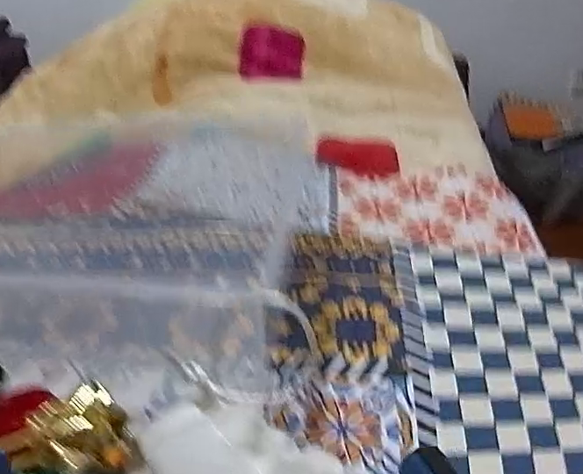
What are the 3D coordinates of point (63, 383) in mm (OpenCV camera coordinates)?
(-99, 63, 217)

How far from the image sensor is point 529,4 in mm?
1406

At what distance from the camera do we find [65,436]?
159 millimetres

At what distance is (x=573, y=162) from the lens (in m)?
1.221

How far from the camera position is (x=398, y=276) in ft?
0.991

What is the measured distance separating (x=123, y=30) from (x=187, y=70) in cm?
14.4

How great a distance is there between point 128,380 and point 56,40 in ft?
5.262

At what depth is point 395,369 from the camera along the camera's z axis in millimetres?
245

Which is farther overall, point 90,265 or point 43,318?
point 90,265

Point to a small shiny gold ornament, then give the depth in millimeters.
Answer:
[76, 425], 164 millimeters

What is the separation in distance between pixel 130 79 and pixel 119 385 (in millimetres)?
592

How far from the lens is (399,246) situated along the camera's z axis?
32.6cm

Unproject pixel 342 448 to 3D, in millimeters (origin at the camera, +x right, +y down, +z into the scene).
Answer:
(23, 85, 209)

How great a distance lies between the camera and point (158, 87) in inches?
27.64

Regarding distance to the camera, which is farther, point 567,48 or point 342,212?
point 567,48

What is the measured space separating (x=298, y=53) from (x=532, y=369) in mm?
571

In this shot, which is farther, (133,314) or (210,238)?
(210,238)

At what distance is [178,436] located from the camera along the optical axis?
0.166m
